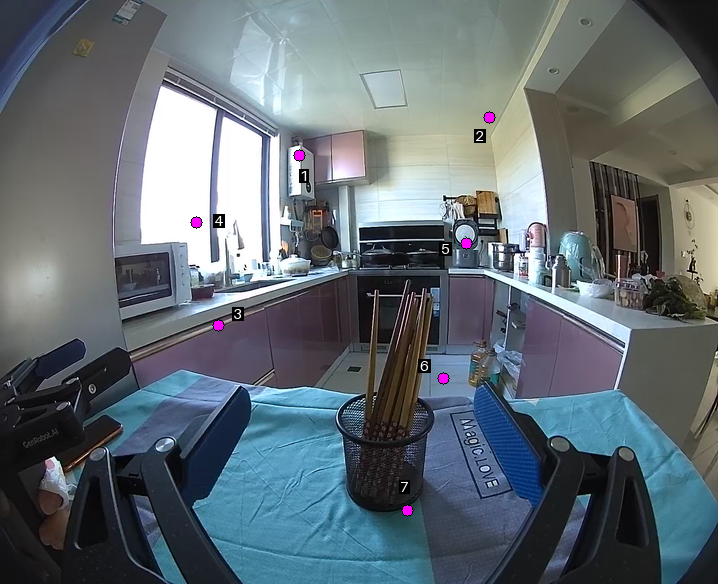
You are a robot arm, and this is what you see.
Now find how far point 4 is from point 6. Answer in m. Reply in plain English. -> The distance is about 2.13m.
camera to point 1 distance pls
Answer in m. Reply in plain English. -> Roughly 2.34m from the viewpoint.
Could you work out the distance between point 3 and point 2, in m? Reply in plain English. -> It's about 2.80m.
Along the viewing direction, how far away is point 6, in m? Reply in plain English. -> About 2.05m.
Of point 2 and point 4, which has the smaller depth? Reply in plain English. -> Going with point 4.
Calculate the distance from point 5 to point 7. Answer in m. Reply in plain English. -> ~2.67m
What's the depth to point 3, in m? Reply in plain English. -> 0.89m from the camera.
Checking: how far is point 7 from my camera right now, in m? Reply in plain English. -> I'd say 0.21m.
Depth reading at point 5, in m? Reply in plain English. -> Roughly 2.53m.
